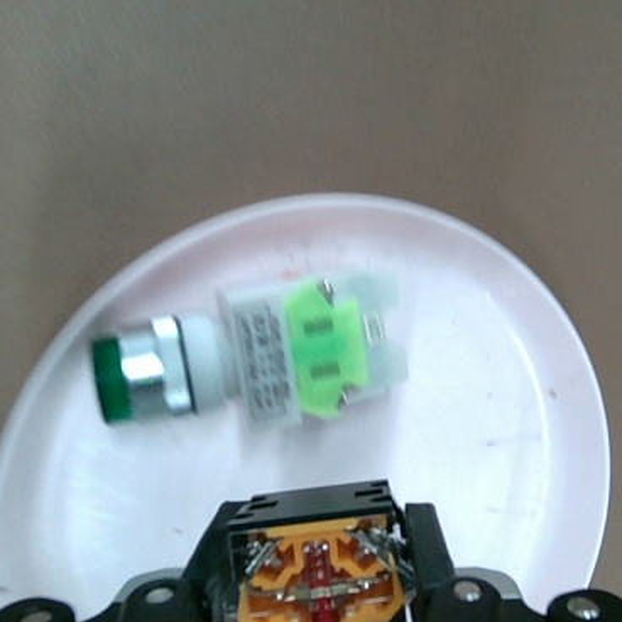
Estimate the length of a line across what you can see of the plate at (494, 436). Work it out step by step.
Actual size ≈ 17.7 cm
Opposite edges: (13, 409), (601, 400)
Size in pixels = √((601 - 13)² + (409 - 400)²) = 588 px
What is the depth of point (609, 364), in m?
0.237
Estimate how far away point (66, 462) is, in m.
0.176
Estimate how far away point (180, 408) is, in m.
0.167
